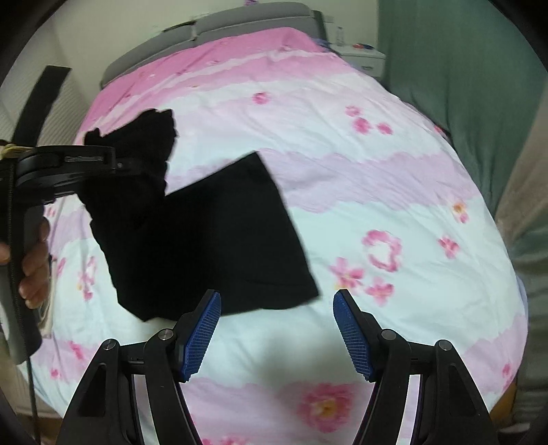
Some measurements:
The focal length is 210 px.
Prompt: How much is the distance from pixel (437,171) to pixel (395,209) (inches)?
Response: about 6.5 in

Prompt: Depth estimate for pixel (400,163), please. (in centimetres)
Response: about 35.2 cm

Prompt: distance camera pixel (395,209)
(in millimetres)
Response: about 314 mm

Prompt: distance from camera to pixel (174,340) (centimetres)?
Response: about 7.2 cm

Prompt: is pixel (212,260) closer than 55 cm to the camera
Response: yes

